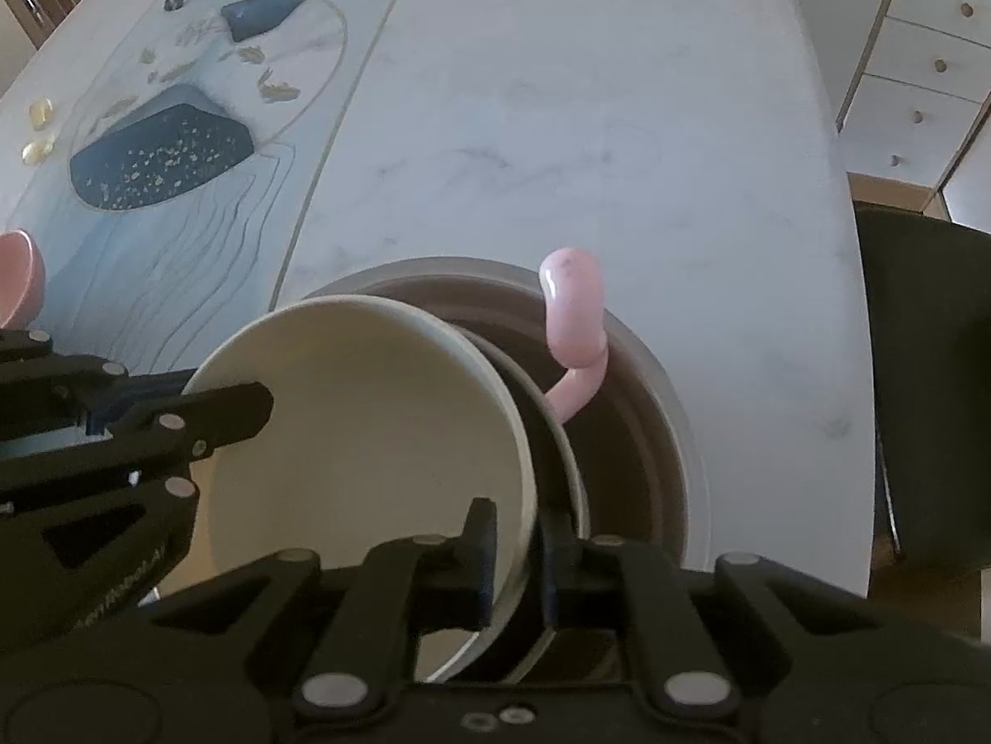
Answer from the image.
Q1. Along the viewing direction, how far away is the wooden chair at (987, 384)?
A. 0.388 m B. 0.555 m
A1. B.

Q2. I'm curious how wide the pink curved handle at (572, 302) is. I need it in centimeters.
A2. 1.8 cm.

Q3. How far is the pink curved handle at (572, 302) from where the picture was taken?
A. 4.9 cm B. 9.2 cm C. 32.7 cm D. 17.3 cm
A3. D.

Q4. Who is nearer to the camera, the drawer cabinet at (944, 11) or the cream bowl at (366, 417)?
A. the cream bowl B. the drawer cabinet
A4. A.

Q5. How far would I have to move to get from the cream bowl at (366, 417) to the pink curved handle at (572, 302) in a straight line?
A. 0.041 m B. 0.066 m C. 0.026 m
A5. B.

